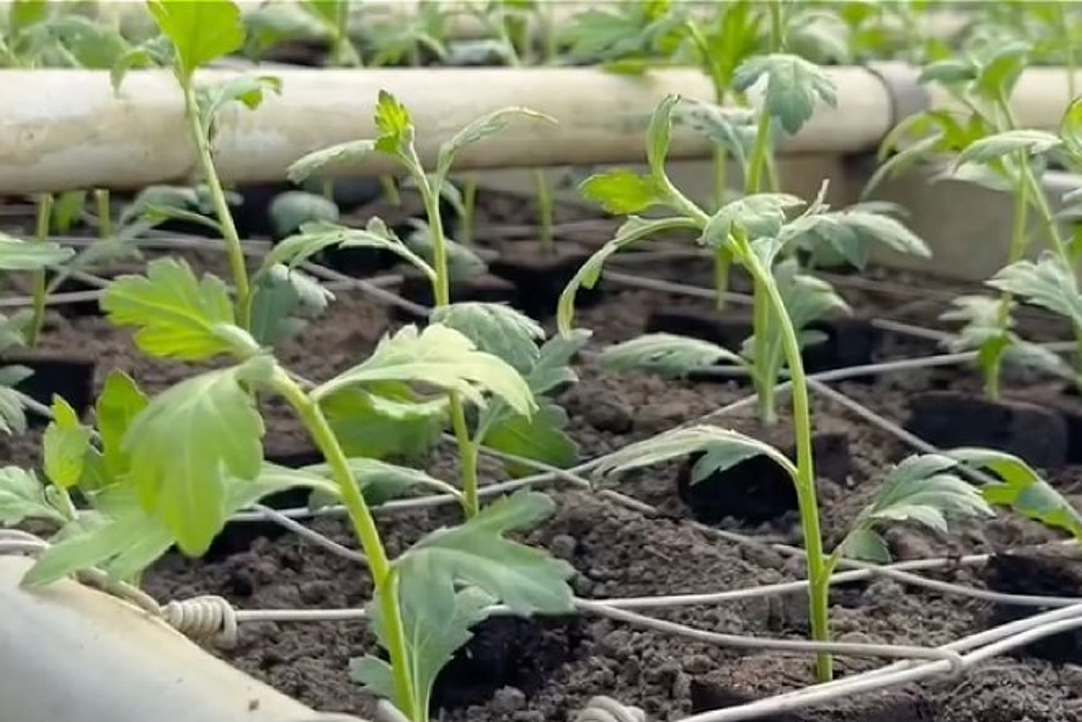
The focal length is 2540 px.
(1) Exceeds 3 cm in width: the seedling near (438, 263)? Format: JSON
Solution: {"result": true}
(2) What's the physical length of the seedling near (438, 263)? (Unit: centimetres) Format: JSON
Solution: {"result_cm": 8.7}
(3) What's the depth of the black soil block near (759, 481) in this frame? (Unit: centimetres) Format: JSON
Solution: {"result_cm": 65.0}
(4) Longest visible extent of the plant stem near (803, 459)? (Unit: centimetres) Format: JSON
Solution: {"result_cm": 9.1}
